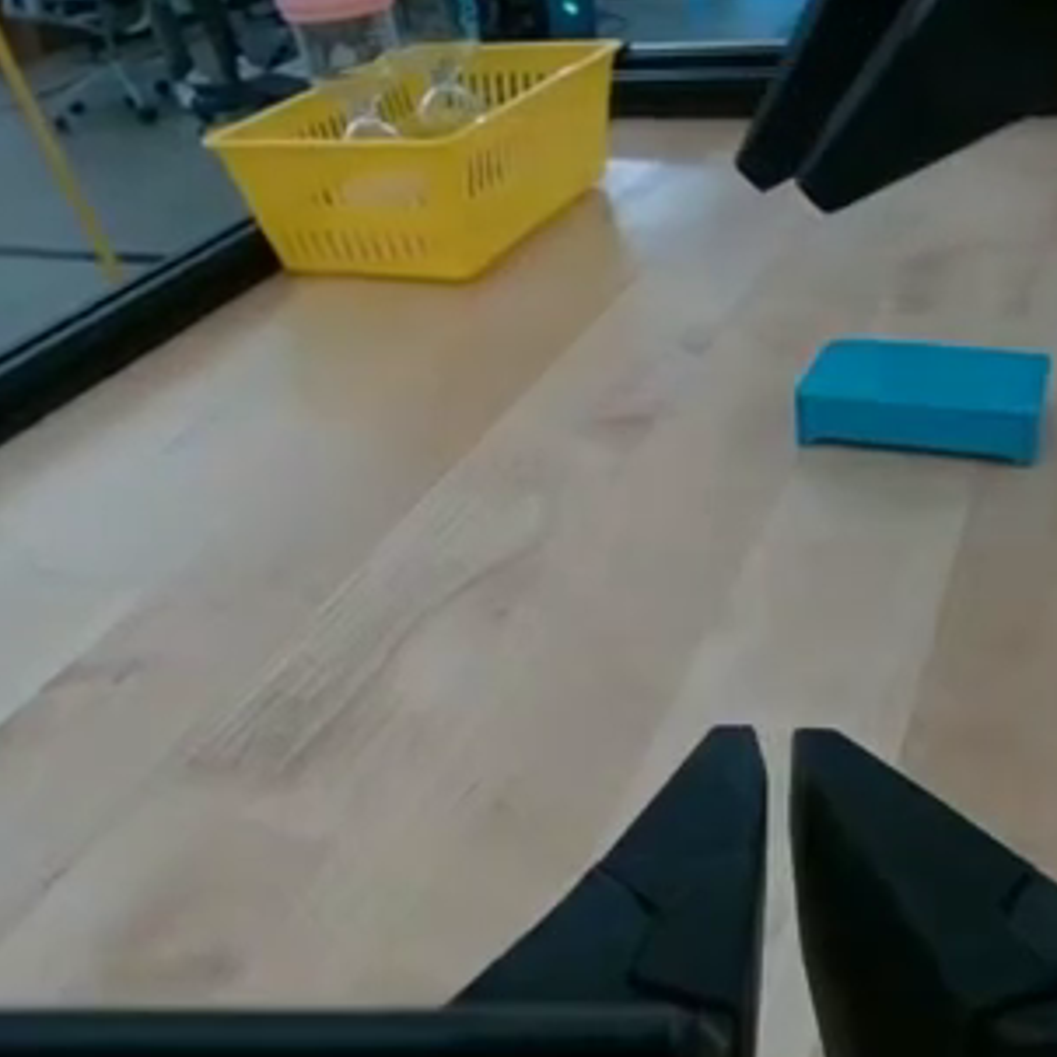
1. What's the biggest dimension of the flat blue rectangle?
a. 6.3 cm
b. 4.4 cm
a.
